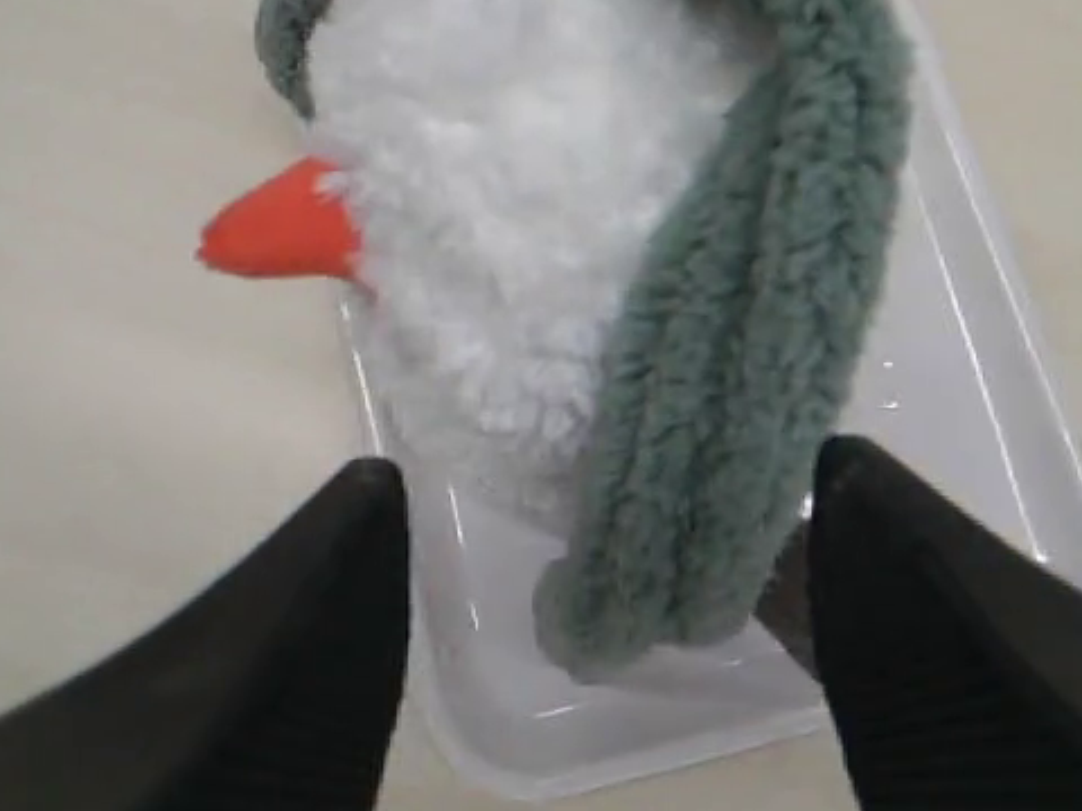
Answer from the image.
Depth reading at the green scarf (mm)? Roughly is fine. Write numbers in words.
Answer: one hundred forty-three millimetres
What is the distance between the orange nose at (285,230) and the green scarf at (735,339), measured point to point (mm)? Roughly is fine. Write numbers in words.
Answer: seventy-seven millimetres
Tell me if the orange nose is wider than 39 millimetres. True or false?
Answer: false
